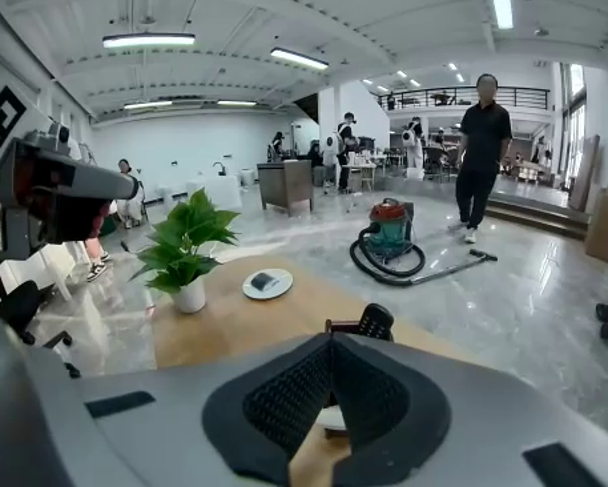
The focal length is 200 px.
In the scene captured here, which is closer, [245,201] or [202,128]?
[245,201]

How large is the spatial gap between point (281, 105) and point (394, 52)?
3.899 metres

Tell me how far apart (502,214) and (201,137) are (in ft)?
23.122

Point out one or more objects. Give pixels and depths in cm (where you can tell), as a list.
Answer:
- box (341, 327)
- black remote (375, 320): 27.1 cm

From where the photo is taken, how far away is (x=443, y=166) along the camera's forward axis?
3319 mm

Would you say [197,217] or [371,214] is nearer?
[197,217]

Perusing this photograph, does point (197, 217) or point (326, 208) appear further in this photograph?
point (326, 208)

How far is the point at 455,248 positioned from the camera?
5.178 feet

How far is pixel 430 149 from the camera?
3.183m

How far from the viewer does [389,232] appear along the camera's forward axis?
1.483 meters

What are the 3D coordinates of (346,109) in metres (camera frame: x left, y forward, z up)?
(-0.995, 4.335, 3.349)

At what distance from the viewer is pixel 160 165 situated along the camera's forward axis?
15.810ft

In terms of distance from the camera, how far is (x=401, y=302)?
43.18 inches

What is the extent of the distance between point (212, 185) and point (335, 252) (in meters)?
2.695

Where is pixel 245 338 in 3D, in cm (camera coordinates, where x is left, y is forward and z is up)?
(13.8, 44.1, -21.9)

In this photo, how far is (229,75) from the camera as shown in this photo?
3.626 meters

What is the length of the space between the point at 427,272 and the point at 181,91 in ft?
19.936

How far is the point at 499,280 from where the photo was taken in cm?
107.1
